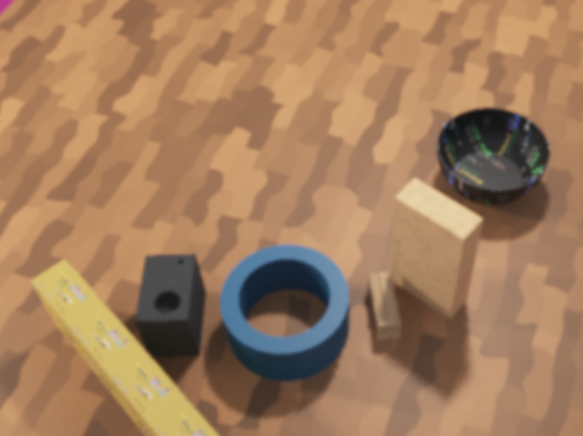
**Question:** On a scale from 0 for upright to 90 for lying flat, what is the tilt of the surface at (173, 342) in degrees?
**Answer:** Approximately 0 degrees.

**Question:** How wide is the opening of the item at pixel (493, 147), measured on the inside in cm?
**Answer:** Approximately 10 centimetres.

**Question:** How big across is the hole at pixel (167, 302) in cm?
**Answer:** Approximately 2 centimetres.

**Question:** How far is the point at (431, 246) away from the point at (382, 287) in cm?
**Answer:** Approximately 7 centimetres.

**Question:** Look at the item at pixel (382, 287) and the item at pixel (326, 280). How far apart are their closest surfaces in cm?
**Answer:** Approximately 2 centimetres.

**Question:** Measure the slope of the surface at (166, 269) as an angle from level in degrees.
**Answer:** Approximately 0 degrees.

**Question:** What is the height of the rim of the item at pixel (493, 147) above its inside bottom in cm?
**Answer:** Approximately 4 centimetres.

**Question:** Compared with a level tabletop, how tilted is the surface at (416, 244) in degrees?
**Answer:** Approximately 90 degrees.

